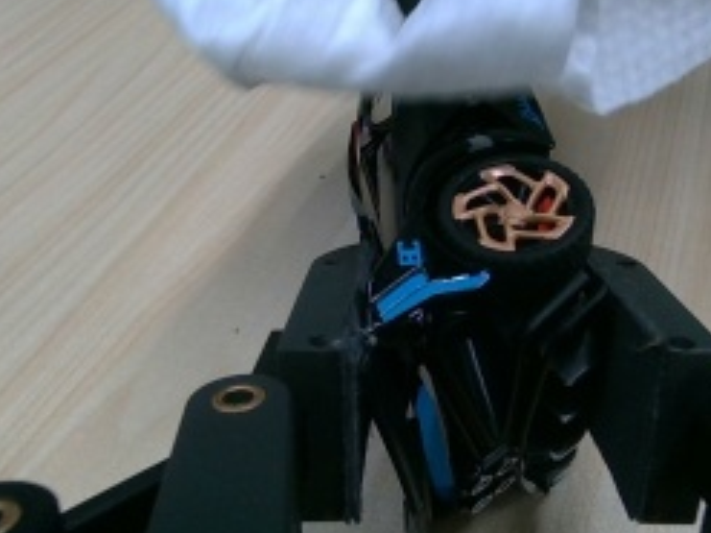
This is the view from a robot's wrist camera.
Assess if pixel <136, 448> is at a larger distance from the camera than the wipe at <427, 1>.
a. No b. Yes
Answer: b
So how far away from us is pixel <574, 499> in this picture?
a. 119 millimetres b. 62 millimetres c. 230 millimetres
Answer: a
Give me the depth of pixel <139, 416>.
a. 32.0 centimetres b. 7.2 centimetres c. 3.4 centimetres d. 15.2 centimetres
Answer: d
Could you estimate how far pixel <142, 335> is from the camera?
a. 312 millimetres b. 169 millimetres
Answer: b
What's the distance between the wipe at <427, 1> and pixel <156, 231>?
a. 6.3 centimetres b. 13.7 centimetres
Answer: b
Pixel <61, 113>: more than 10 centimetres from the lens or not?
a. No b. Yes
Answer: b
